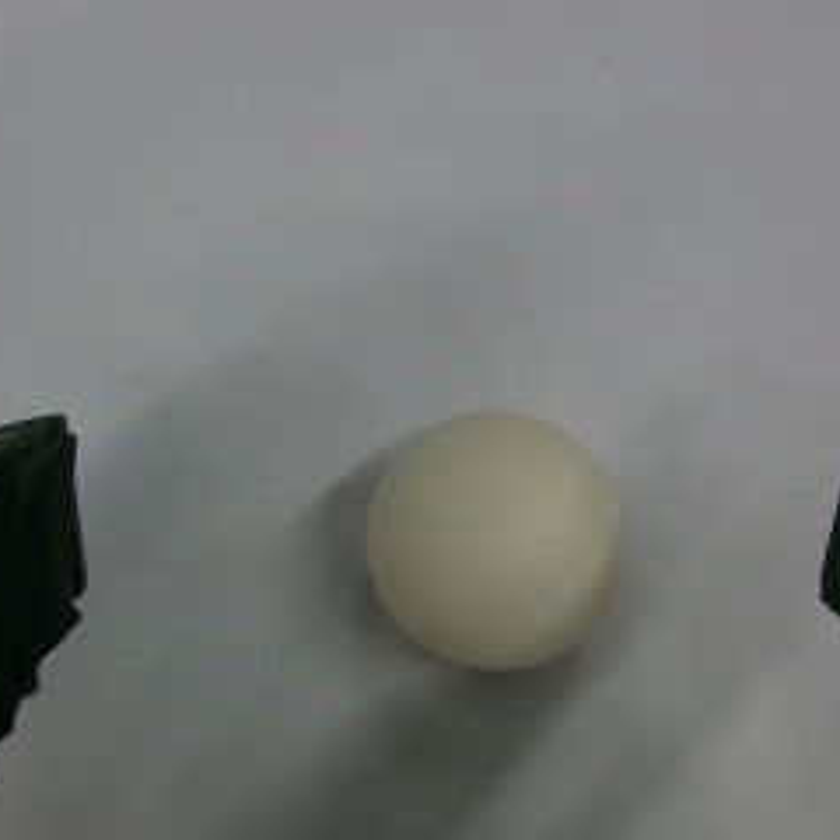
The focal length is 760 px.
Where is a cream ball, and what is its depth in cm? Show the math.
Pixel: (491, 540)
Endpoints: (495, 414), (495, 670)
Apparent span = 670 − 414 = 256 px
Actual span ≈ 3.9 cm
Depth = focal length × actual span ÷ apparent span = 760 × 3.9 ÷ 256 = 11.6 cm
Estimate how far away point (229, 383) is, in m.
0.154
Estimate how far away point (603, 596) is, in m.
0.115
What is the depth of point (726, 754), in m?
0.129
